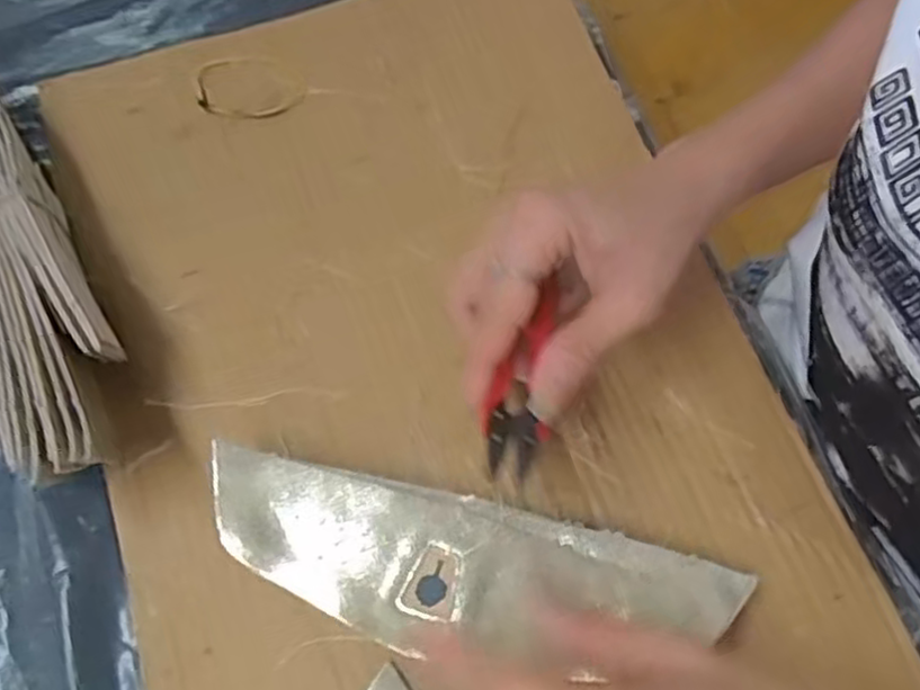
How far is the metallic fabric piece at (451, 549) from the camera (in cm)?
30.1
